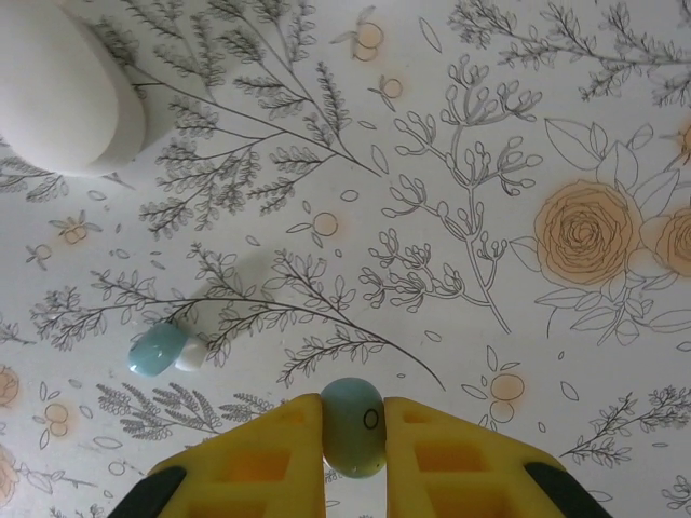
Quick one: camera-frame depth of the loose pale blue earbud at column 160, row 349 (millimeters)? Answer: 150 mm
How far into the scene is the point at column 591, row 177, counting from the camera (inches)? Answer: 6.1 in
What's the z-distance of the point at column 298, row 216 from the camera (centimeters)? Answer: 15.7 cm
